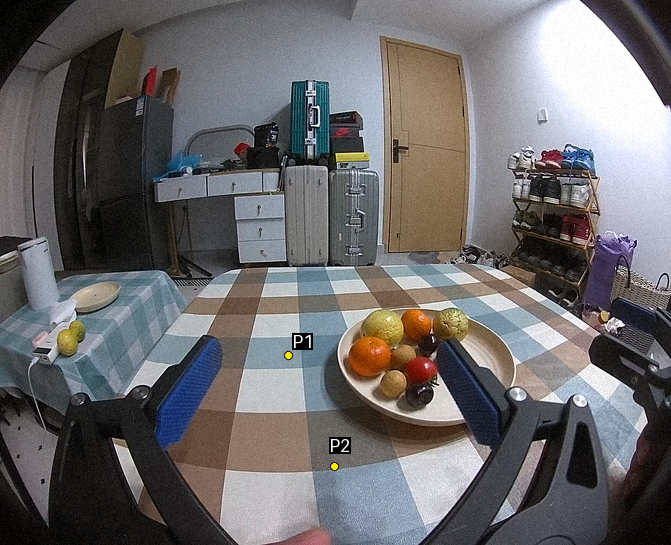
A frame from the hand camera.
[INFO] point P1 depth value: 32.0 cm
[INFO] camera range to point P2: 16.6 cm
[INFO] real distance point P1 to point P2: 17.2 cm
